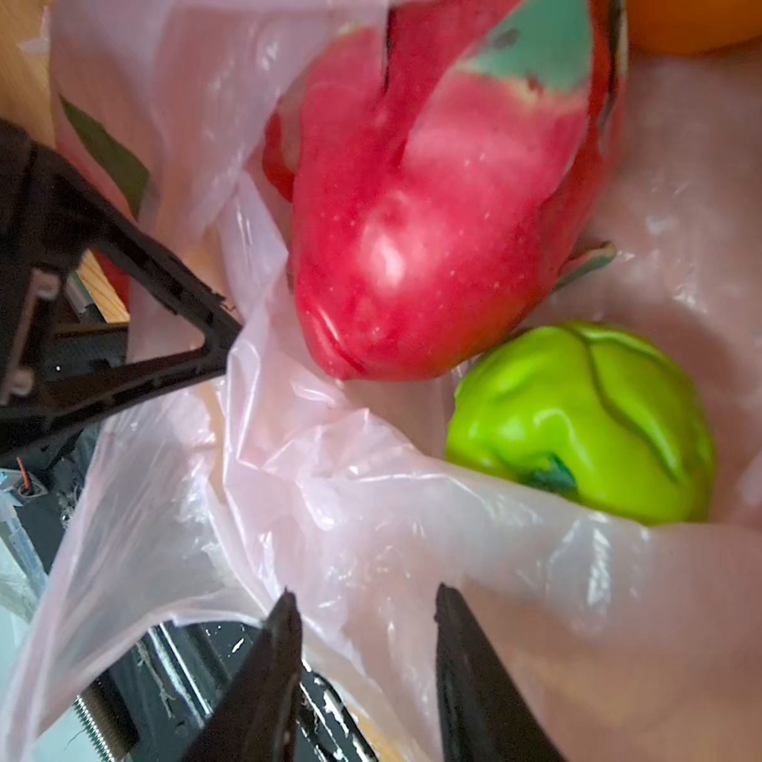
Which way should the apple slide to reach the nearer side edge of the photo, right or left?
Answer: right
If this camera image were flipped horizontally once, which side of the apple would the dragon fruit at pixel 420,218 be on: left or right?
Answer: right
